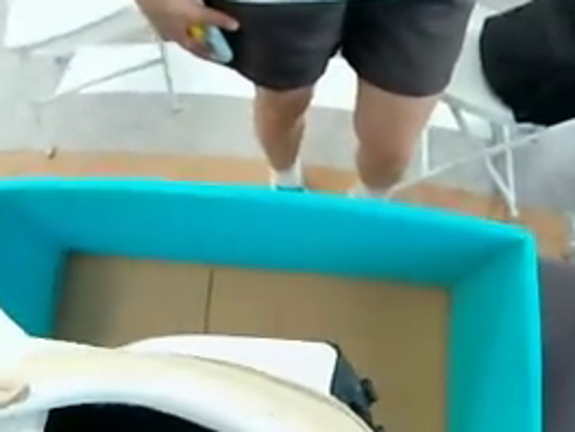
[request] Given the spot at (x=319, y=271) and the spot at (x=358, y=230), return the one farther from the camera. Format: JSON
[reply] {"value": "spot at (x=319, y=271)"}
[request] Is the spot at (x=571, y=162) located more distant from the camera compared to the spot at (x=308, y=289)? Format: JSON
[reply] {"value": true}
[request] How far off is the spot at (x=319, y=271) from the spot at (x=571, y=162), in centimeters? Roughly is fine. Format: JSON
[reply] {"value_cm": 145}
[request] Depth of the spot at (x=484, y=308) from the viewer, in centimeters? Roughly is fine. Format: JSON
[reply] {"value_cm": 31}
[request] What's the depth to the spot at (x=192, y=97), in centimeters? Roughly is fine. Format: JSON
[reply] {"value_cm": 142}
[request] Estimate depth: the spot at (x=558, y=348). [centimeters] Roughly is fine. Format: JSON
[reply] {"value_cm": 38}
[request] Straight-line distance, the spot at (x=484, y=308) to the spot at (x=308, y=289), in centimeters? Roughly is fine. Format: JSON
[reply] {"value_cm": 15}
